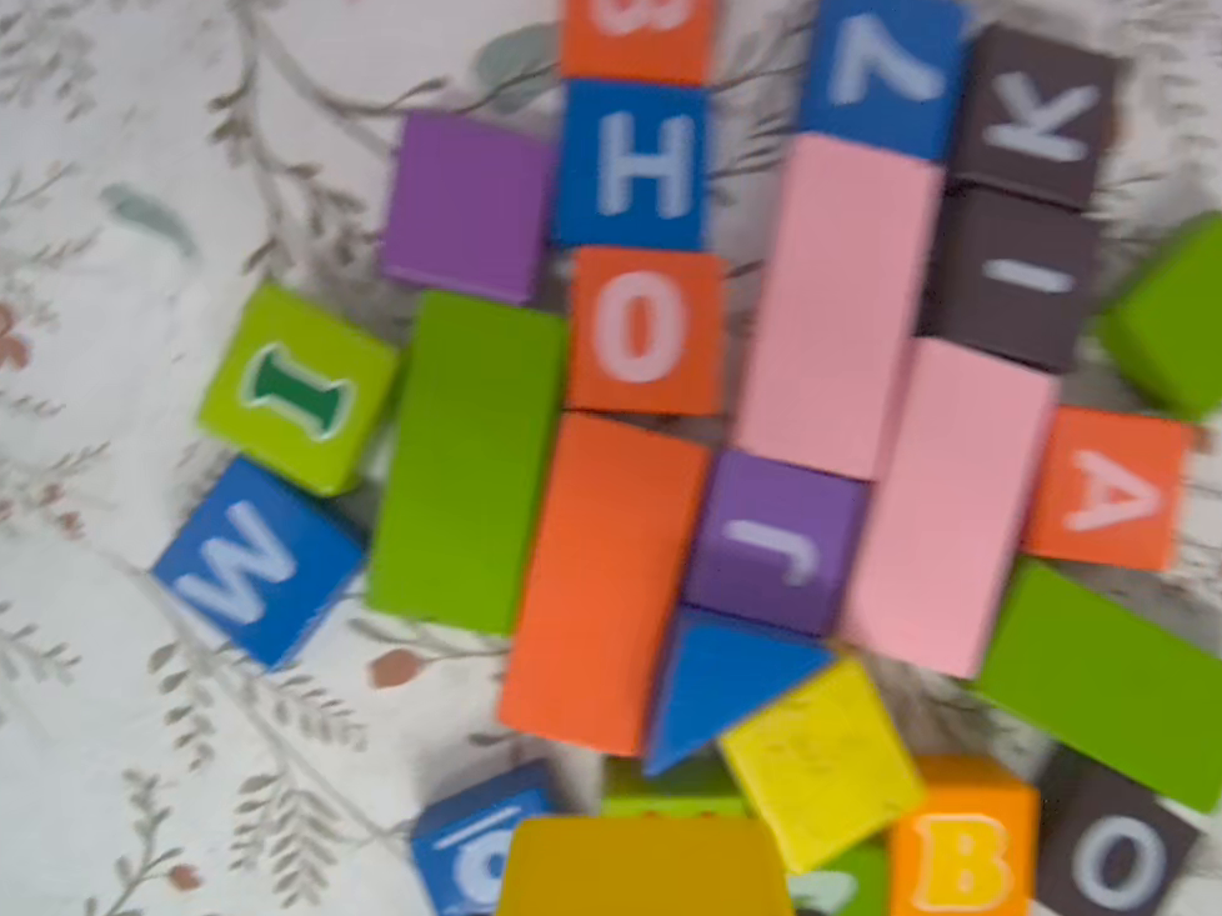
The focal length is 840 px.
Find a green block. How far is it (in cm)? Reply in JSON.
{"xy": [484, 376], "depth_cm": 16.0}
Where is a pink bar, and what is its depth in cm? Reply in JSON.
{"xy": [859, 199], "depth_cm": 16.5}
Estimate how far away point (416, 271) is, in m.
0.160
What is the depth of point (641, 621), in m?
0.164
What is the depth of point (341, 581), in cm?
16.1
